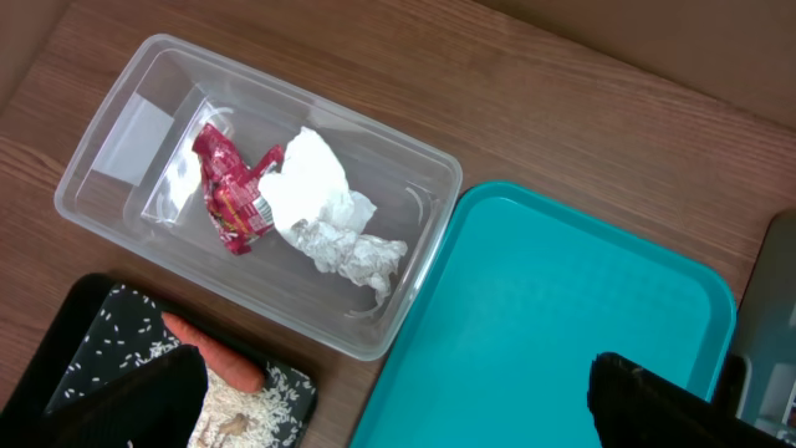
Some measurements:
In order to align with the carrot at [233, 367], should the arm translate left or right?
Left.
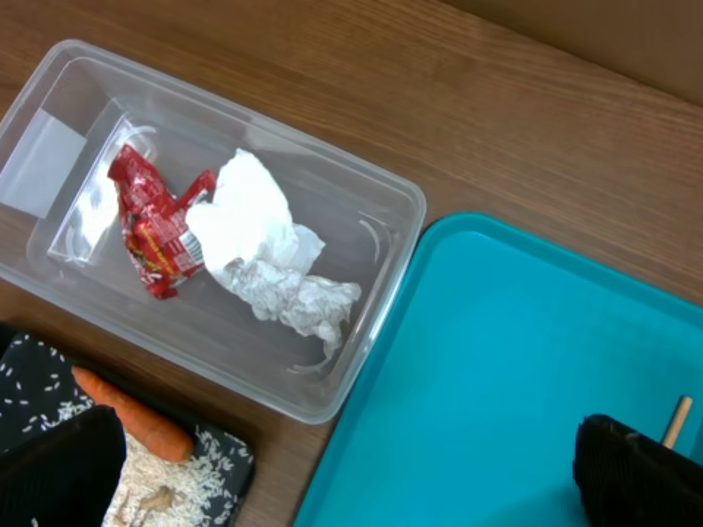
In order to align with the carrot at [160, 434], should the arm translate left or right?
Left.
